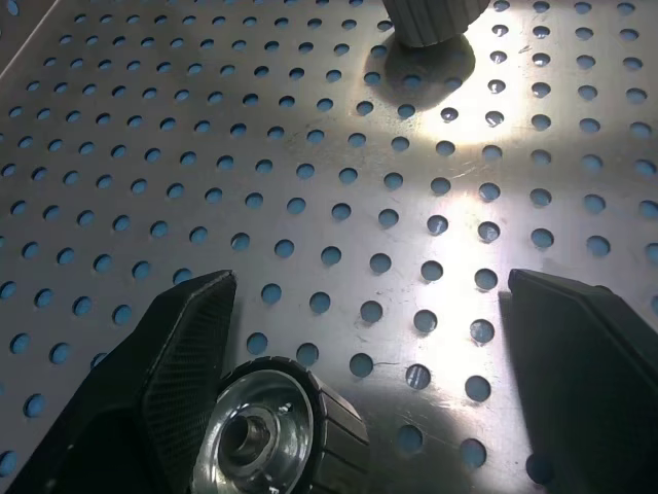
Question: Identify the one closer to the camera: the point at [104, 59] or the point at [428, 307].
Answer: the point at [428, 307]

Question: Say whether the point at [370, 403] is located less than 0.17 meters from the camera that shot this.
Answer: yes

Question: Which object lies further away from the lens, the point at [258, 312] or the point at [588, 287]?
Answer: the point at [258, 312]

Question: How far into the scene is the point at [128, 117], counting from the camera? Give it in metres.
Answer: 0.161 meters

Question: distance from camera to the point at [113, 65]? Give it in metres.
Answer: 0.179 meters

